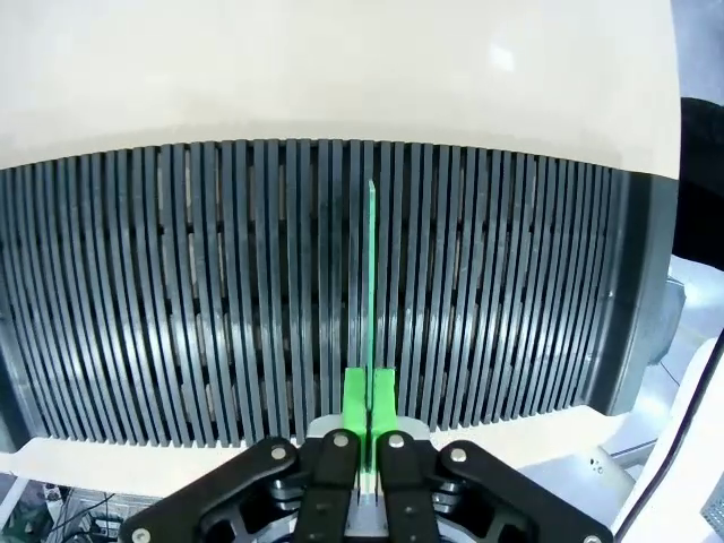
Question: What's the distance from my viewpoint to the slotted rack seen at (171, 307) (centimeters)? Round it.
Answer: 20 centimeters

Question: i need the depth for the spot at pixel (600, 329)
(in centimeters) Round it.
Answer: 26 centimeters

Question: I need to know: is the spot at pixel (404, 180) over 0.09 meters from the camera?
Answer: yes

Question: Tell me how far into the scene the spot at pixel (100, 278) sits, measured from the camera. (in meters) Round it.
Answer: 0.19 meters

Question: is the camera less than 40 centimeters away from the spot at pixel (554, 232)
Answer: yes

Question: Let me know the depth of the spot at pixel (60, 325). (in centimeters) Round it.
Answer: 19 centimeters

